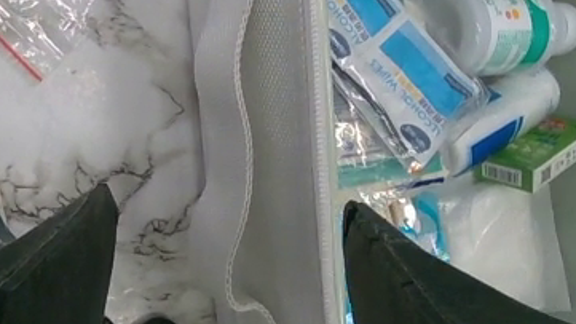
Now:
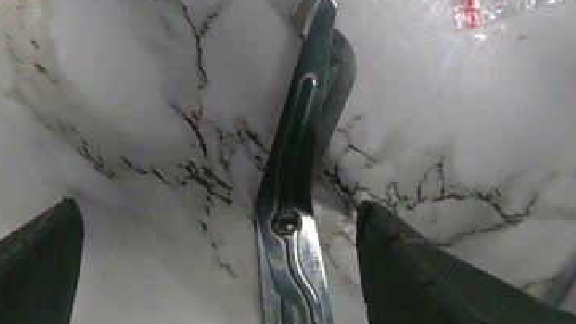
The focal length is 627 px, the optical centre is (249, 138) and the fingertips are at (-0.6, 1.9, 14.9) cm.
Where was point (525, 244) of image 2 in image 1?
[166, 184]
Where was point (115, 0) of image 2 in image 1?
out of view
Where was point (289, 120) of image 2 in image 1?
out of view
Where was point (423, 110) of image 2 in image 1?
[45, 141]
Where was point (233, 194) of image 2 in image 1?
out of view
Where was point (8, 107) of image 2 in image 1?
out of view
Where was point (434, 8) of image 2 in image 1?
[11, 82]
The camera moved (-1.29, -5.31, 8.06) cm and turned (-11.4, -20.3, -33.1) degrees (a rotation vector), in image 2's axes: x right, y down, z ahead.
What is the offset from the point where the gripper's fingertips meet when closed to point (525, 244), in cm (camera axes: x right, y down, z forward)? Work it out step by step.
Match in image 1: (166, 184)
Lens distortion: small
Corrected for the turn = (166, 184) rotated by (11.4, 20.3, 33.1) degrees = (404, 74)
Shift in y = 74 - 244 = -170 px
Pixels from centre = 74 - 138 = -64 px
Depth = (focal length * move down - pixels from centre * move ahead) / shift = (627 * (-5.31) - (-64) * 8.06) / (-170) = (-3329.37 - (-515.84)) / (-170) = -2813.53 / (-170) = 16.6 cm
Right of the camera = (x - centre x) * depth / focal length = (525 - 249) * 16.6 / 627 = 7.3 cm
Down from the camera = (y - centre y) * depth / focal length = (244 - 138) * 16.6 / 627 = 2.8 cm
Offset = (right, down, depth) - fingertips = (7.3, 2.8, 16.6) - (-0.6, 1.9, 14.9) = (7.9, 0.9, 1.7) cm
Between the fingers? no
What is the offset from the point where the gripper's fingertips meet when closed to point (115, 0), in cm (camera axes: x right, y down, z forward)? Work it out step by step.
Match in image 1: out of view, so can't triangulate
Depth by eye ≈ 13.2 cm
Right of the camera = (x - centre x) * depth / focal length = (115 - 249) * 13.2 / 627 = -2.8 cm
Down from the camera = (y - centre y) * depth / focal length = (0 - 138) * 13.2 / 627 = -2.9 cm
Offset = (right, down, depth) - fingertips = (-2.8, -2.9, 13.2) - (-0.6, 1.9, 14.9) = (-2.2, -4.8, -1.7) cm
Between the fingers? no
